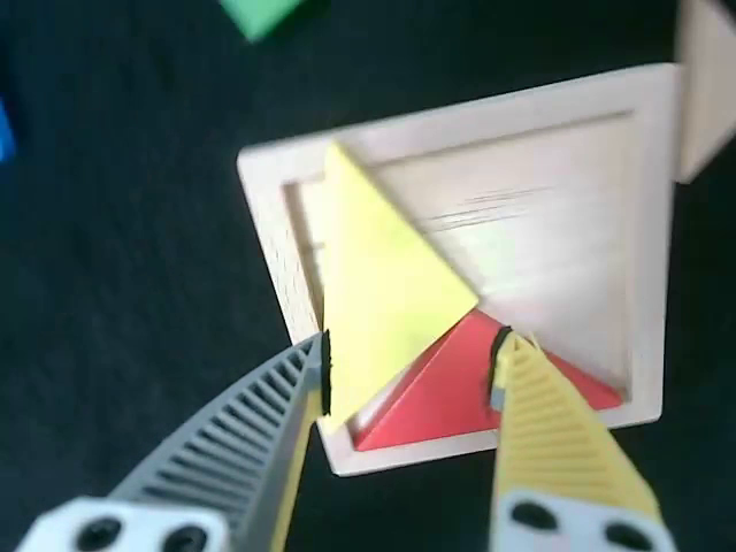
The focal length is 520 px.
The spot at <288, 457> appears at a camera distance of 9.7 cm.
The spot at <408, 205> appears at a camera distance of 15.1 cm.
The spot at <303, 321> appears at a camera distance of 16.8 cm.
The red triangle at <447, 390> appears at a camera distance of 17.5 cm.
